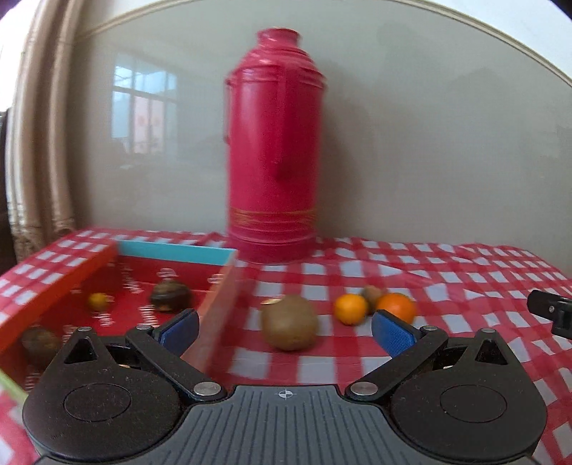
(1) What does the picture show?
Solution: A black gripper faces a table with a patterned cloth, holding several round fruit-like items, an open red box with more of them inside, and a tall red container at the back.
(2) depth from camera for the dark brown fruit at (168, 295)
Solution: 252 millimetres
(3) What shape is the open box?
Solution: The open box is rectangular.
